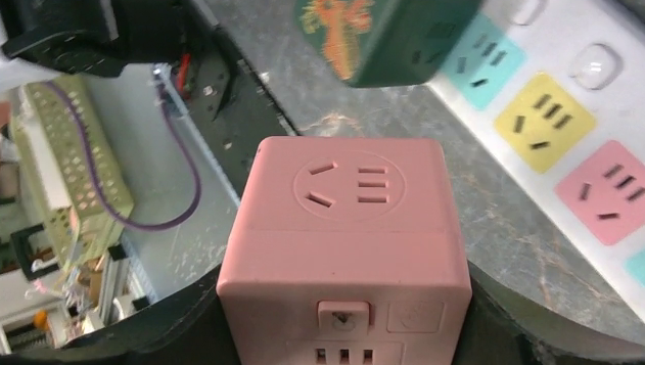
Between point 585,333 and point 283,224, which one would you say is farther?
point 283,224

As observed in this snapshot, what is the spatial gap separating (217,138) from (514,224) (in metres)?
0.31

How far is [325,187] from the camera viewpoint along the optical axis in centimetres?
12.1

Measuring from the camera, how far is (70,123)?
700 mm

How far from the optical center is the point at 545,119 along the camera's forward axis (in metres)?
0.19

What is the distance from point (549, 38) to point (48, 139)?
0.69 meters

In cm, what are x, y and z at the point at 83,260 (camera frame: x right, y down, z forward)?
(-40.0, 13.1, 76.1)

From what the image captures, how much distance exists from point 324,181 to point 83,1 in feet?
1.13

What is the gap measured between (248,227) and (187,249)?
1.647 ft

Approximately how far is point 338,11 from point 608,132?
12.2cm

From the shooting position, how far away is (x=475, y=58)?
8.25 inches

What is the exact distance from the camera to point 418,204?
11.4cm

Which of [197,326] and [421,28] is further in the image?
[421,28]

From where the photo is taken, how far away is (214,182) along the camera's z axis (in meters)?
0.49

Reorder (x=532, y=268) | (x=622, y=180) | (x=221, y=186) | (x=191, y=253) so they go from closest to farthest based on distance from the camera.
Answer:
(x=622, y=180) < (x=532, y=268) < (x=221, y=186) < (x=191, y=253)

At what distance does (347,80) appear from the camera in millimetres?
196

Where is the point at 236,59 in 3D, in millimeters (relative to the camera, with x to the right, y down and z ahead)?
(-77, -112, 417)

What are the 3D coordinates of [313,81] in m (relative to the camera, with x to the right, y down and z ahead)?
(-0.006, -0.077, 0.345)

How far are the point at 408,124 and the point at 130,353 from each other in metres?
0.24

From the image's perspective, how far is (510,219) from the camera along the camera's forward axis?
24.2cm

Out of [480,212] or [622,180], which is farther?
[480,212]

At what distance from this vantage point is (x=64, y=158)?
0.67 meters

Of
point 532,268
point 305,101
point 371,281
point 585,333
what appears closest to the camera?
point 585,333
